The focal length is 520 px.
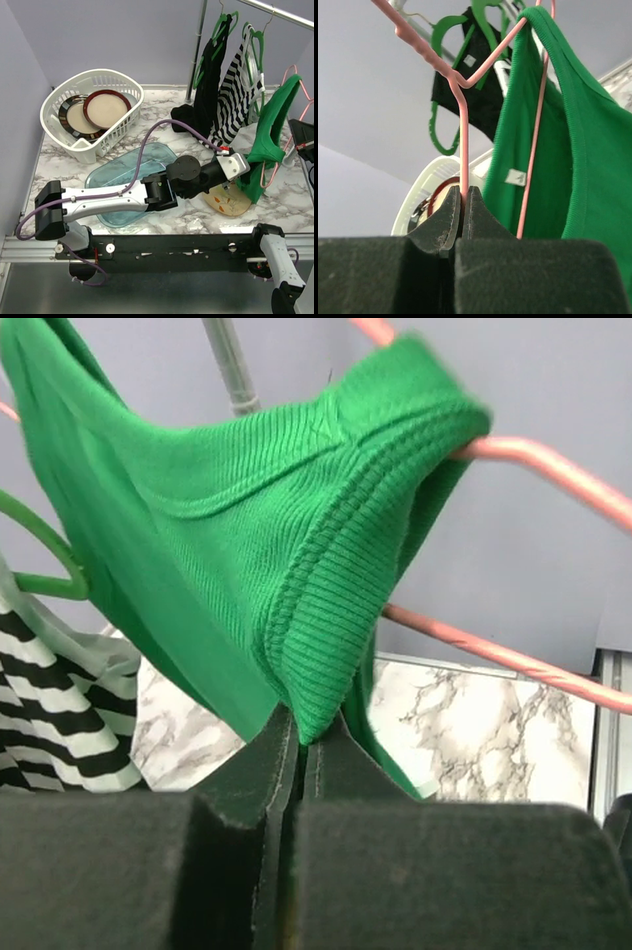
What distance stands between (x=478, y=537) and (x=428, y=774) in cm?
26.4

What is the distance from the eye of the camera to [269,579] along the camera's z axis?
0.374 ft

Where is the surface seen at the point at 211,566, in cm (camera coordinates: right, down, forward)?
(-2.7, -1.8, 13.5)

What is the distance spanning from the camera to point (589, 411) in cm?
43.5

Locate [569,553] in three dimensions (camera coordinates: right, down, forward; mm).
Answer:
(267, -85, 533)

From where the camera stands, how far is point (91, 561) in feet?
0.814

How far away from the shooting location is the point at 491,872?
0.100 feet

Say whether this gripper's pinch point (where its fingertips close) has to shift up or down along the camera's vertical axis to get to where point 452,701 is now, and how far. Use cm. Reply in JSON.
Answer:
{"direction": "down", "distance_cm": 5.8}

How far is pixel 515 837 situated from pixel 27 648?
325 mm

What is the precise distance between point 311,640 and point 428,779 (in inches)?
17.94

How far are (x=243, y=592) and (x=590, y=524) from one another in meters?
0.490

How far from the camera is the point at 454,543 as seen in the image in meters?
0.586

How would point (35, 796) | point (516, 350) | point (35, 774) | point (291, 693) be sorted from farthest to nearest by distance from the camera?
point (35, 774), point (516, 350), point (291, 693), point (35, 796)

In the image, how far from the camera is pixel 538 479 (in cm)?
49.7

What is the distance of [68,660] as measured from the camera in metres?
0.332

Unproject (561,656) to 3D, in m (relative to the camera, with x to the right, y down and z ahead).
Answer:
(0.303, 0.029, 0.623)

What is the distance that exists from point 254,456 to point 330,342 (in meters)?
0.459

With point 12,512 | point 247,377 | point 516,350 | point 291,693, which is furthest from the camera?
point 516,350

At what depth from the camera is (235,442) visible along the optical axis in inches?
4.65

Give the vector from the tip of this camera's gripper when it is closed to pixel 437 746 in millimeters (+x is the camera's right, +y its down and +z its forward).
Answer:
(134, 102, 405)

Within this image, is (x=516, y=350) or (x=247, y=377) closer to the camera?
(x=247, y=377)

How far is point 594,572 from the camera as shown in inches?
21.05

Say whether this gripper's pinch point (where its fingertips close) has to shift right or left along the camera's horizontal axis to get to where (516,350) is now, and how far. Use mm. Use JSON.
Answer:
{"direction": "right", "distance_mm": 170}

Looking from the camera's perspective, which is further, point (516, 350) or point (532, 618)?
point (532, 618)

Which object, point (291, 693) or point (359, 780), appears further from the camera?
point (291, 693)

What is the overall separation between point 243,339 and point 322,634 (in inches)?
21.01

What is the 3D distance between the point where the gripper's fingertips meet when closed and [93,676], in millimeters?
249
